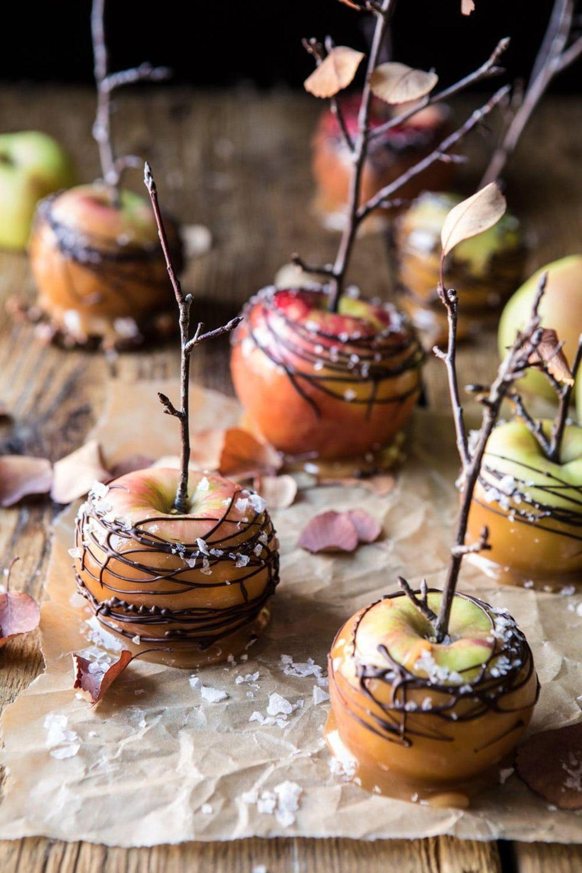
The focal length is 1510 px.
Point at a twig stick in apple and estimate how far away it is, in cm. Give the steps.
Pixel: (183, 348)
Opposite edges: (146, 163), (186, 511)
Size in pixels = sqrt((186 - 146)**2 + (511 - 163)**2) = 350 px
Real size ~ 12.9 cm
Distance from the camera = focal length * real size / size in pixels = 1510 * 12.9 / 350 = 55.7 cm
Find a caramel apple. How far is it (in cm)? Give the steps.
Pixel: (448, 637)
Opposite edges: (414, 799), (496, 187)
Size in pixels = sqrt((496 - 414)**2 + (799 - 187)**2) = 617 px
Real size ~ 21.6 cm
Distance from the camera = focal length * real size / size in pixels = 1510 * 21.6 / 617 = 52.9 cm
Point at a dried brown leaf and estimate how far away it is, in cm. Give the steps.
Pixel: (472, 217)
Opposite edges: (442, 243), (500, 192)
Size in pixels = sqrt((500 - 442)**2 + (243 - 192)**2) = 77 px
Real size ~ 2.7 cm
Distance from the camera = focal length * real size / size in pixels = 1510 * 2.7 / 77 = 52.9 cm
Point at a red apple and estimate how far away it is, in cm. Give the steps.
Pixel: (177, 565)
Opposite edges: (79, 514), (268, 612)
Size in pixels = sqrt((268 - 79)**2 + (612 - 514)**2) = 213 px
Real size ~ 8.2 cm
Distance from the camera = focal length * real size / size in pixels = 1510 * 8.2 / 213 = 58.1 cm
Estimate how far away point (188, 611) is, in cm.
57.7
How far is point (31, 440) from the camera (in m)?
0.74
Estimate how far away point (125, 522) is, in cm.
57.5
